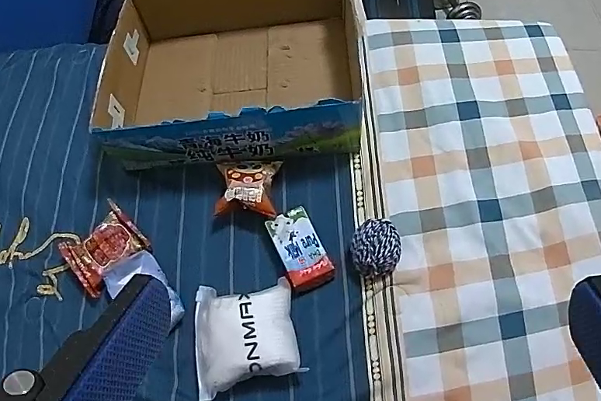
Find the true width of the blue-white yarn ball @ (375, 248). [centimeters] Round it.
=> 5 centimeters.
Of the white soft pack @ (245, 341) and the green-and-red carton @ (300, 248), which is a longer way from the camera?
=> The green-and-red carton.
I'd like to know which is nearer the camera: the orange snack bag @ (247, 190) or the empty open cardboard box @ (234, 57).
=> The orange snack bag.
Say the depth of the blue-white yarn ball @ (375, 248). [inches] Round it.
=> 20 inches.
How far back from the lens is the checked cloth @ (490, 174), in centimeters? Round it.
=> 59 centimeters.
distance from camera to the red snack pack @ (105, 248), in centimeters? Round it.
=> 51 centimeters.
